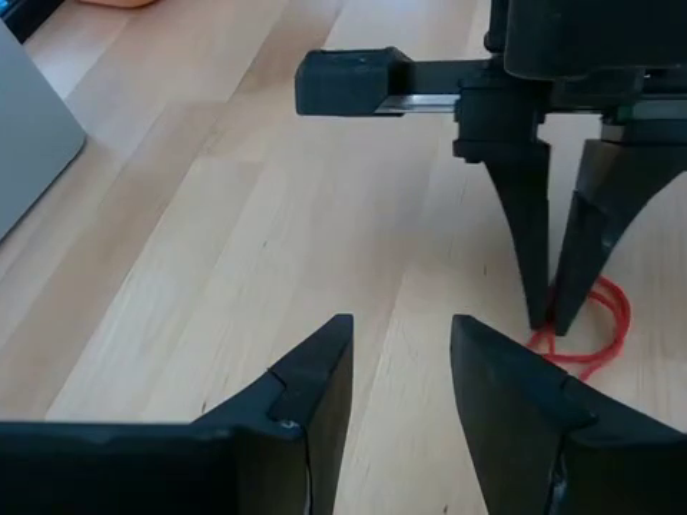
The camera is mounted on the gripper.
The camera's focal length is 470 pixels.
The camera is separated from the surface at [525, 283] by 0.167 m.
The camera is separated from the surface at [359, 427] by 0.171 m.
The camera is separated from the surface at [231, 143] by 0.272 m.
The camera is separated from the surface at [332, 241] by 0.218 m.
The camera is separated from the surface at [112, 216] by 0.260 m.
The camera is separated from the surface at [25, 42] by 0.405 m.
